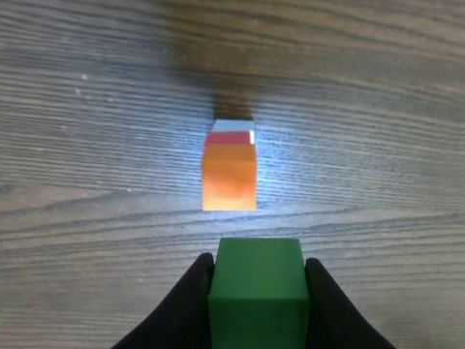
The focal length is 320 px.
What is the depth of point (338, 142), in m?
0.224
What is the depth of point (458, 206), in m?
0.250
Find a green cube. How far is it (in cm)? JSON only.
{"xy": [259, 281], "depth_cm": 8.5}
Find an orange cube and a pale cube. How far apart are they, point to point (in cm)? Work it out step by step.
Orange cube: at (230, 182), depth ≈ 15.3 cm
Pale cube: at (234, 126), depth ≈ 19.8 cm
Offset in the image plane ≈ 3.4 cm
Depth offset = 19.8 − 15.3 = 4.5 cm
Distance = √(offset in the image plane² + depth offset²) = √(3.4² + 4.5²) = 5.6 cm
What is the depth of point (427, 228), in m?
0.256
